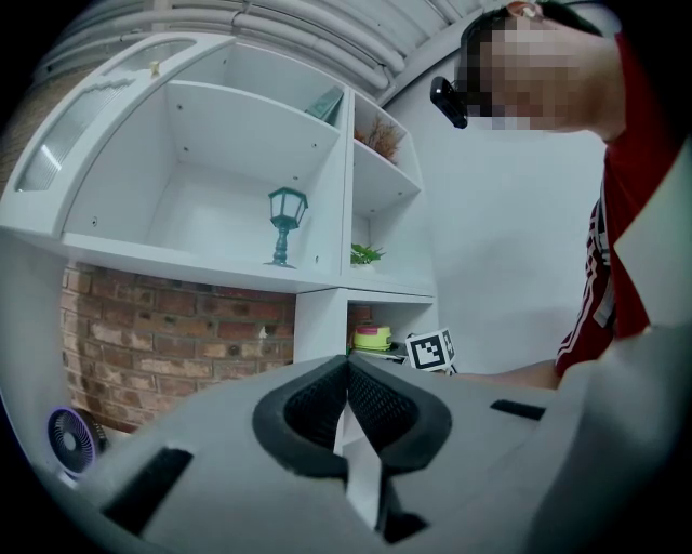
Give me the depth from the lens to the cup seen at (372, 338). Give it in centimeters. 32.2 cm
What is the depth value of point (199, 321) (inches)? 13.3 in
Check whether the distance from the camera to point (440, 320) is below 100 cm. Yes
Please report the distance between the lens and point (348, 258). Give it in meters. 0.249 m
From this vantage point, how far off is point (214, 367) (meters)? 0.340 m
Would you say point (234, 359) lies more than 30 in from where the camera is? No
